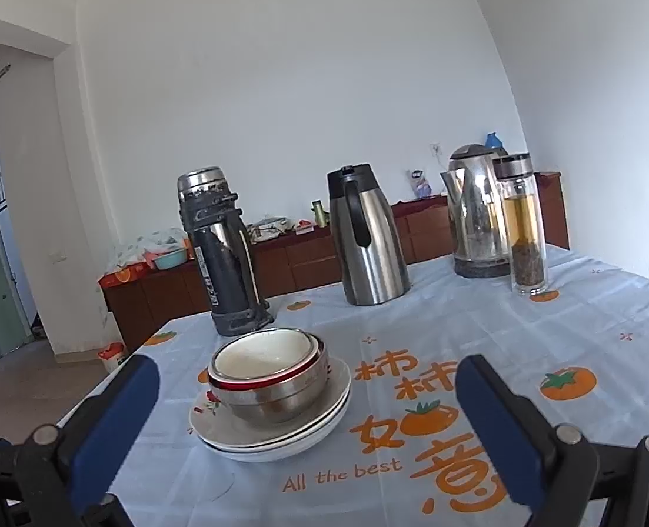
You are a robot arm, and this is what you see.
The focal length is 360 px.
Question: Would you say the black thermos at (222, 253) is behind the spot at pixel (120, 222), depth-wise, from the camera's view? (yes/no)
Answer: No.

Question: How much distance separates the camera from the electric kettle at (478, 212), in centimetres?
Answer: Approximately 64.0cm.

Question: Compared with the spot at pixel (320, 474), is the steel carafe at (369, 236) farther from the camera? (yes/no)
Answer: Yes.

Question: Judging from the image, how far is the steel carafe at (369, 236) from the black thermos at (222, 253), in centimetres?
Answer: My estimate is 27.6cm.

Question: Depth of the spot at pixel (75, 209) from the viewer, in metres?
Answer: I'd say 2.853m.

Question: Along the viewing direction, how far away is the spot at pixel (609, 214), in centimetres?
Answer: Its depth is about 167.5cm.

